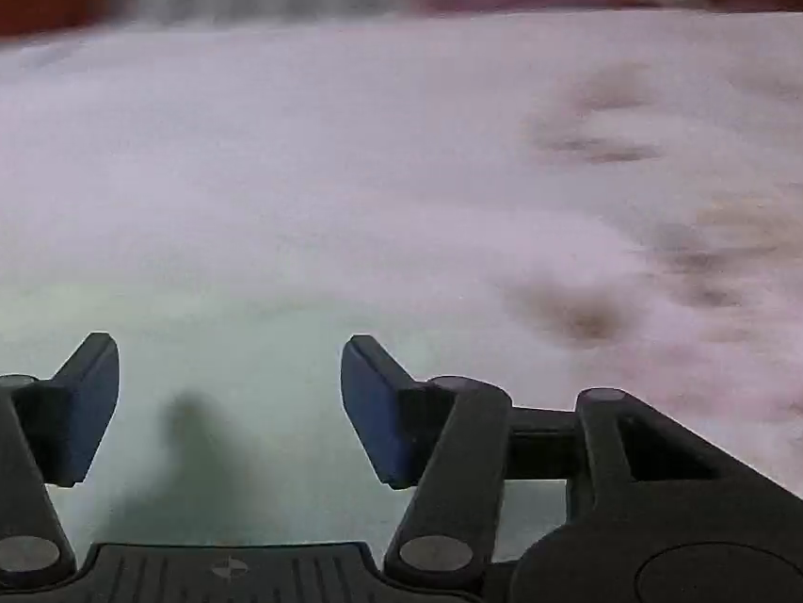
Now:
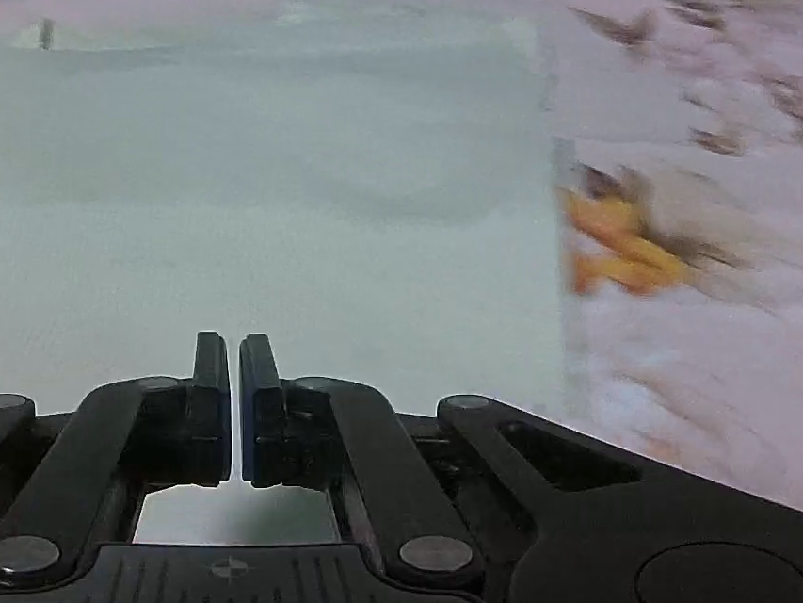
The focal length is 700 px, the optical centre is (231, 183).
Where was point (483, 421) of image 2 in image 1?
on the gripper
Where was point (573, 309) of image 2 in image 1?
out of view
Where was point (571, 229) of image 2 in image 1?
out of view
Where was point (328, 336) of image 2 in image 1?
out of view
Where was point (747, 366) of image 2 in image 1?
out of view
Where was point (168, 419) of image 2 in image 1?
on the gripper
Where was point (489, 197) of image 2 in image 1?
out of view
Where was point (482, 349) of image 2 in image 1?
out of view
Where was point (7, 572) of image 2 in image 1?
on the gripper
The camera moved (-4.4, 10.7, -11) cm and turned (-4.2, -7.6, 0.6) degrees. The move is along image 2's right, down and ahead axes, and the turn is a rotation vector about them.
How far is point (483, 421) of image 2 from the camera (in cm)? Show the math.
Same point in image 1: it moves with the camera, so can't triangulate
Depth ≈ 8.3 cm
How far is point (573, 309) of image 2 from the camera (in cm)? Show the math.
Same point in image 1: out of view, so can't triangulate
Depth ≈ 19.7 cm
